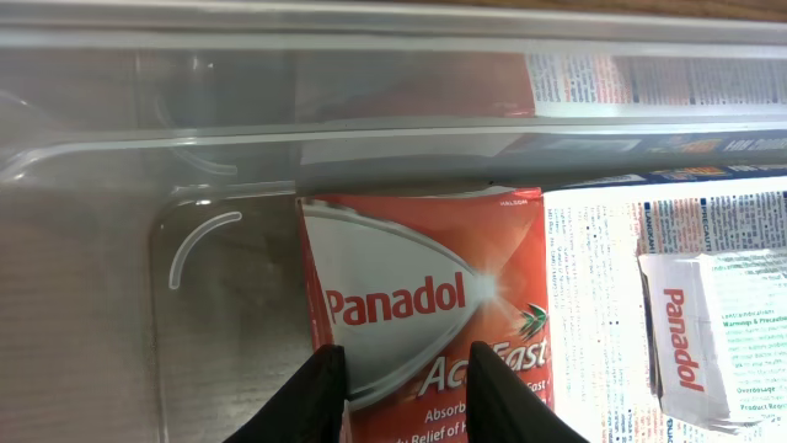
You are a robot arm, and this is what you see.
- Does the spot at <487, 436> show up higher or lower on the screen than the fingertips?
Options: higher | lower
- lower
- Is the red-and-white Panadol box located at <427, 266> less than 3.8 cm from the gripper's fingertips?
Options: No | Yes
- Yes
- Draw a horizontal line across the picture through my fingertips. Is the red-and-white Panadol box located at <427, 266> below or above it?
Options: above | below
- above
